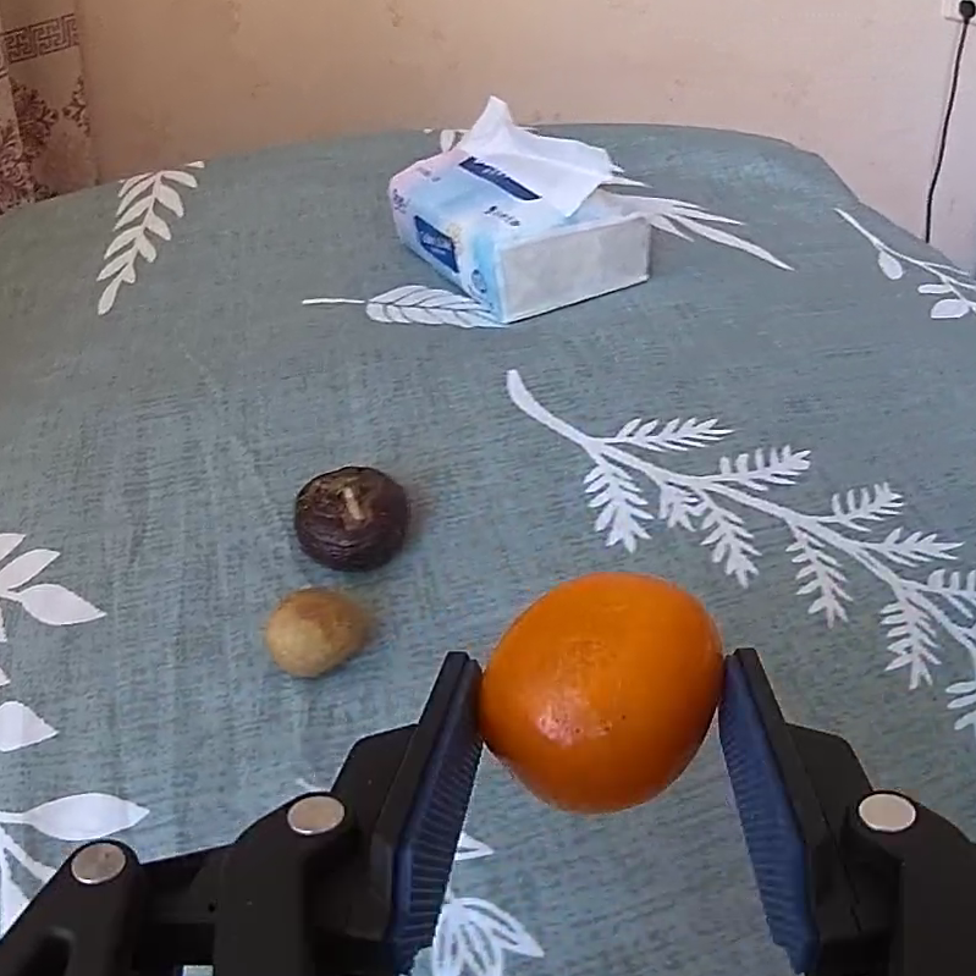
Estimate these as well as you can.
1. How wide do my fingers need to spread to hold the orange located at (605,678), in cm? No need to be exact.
3 cm
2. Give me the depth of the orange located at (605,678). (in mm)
106 mm
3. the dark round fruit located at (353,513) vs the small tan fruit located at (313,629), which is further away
The dark round fruit
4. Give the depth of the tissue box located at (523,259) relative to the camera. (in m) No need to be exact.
0.34 m
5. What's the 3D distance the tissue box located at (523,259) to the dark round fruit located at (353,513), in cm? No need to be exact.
16 cm
